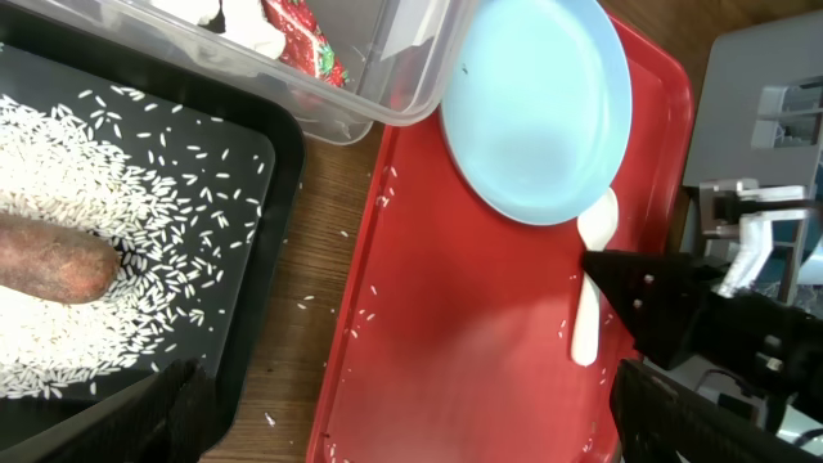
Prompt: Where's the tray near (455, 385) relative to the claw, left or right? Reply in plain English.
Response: In the photo, the tray near (455, 385) is found to the right of the gripper.

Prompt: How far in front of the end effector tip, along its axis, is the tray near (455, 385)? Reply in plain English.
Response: Projected onto the approach axis, the distance from the fingertips to the tray near (455, 385) comes to 6.5 inches.

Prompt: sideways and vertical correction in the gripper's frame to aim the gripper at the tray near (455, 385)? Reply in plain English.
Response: Aligning the claw with the tray near (455, 385) in the gripper frame takes 1.3 inches right and 6.8 inches down.

